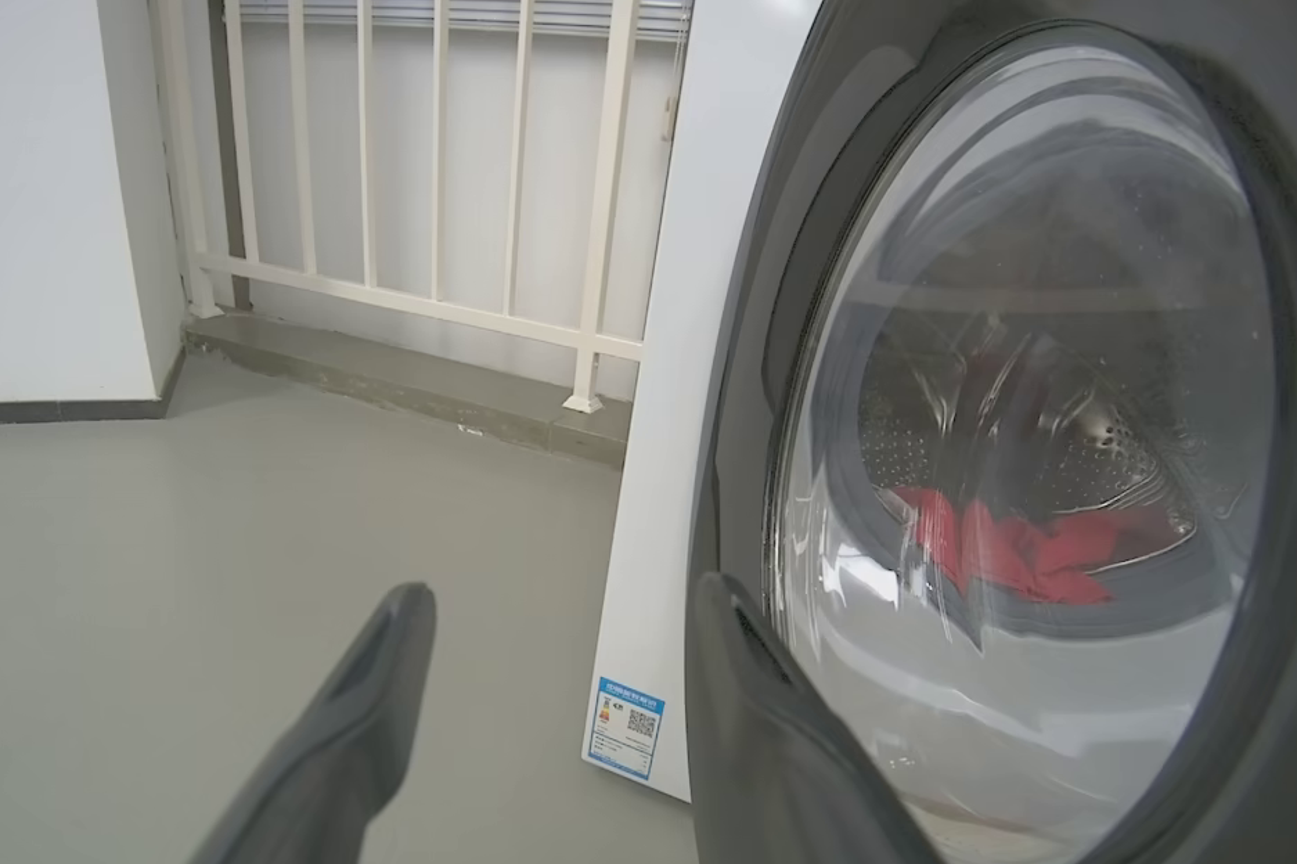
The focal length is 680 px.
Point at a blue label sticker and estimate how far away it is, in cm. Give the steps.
Pixel: (627, 724)
Edges: (591, 722), (658, 737)
Size in pixels = √((658 − 591)² + (737 − 722)²) = 69 px
True size ≈ 6.3 cm
Depth = focal length × true size / size in pixels = 680 × 6.3 / 69 = 62.1 cm
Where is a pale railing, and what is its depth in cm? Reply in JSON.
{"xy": [435, 176], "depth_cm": 115.5}
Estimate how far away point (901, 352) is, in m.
0.416
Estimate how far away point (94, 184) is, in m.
1.004
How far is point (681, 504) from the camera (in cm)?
50.5
